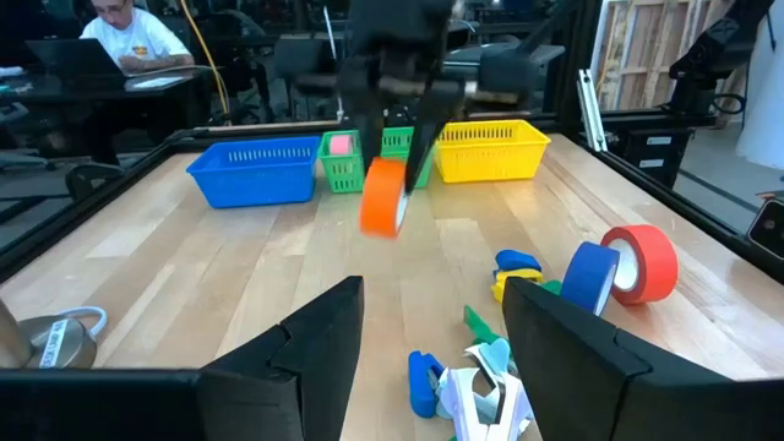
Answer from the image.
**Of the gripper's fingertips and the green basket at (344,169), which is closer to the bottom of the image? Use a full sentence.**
The gripper's fingertips are nearer the bottom of the image than the green basket at (344,169).

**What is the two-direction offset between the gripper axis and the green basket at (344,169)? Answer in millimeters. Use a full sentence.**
The alignment correction needed for the green basket at (344,169) in the gripper frame is 76 mm left and 51 mm down.

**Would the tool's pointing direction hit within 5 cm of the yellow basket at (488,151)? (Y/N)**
N

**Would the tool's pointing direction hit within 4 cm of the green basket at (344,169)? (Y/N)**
N

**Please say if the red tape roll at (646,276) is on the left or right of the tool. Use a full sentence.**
Measured against the claw, the red tape roll at (646,276) lies right.

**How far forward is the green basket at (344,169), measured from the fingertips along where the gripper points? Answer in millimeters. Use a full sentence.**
The remaining forward travel before the fingers are even with the green basket at (344,169) is 402 mm.

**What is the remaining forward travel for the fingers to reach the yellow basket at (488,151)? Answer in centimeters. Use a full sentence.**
The axial distance from the jaws to the yellow basket at (488,151) is 42.3 cm.

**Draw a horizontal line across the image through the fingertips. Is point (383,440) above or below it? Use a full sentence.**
Point (383,440) appears below the fingertips in the image.

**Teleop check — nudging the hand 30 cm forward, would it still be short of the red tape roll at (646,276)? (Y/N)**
N

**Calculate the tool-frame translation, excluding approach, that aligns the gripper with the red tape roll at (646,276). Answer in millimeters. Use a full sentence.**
To center the red tape roll at (646,276) on the tool axis, the gripper moves 175 mm right and 80 mm down.

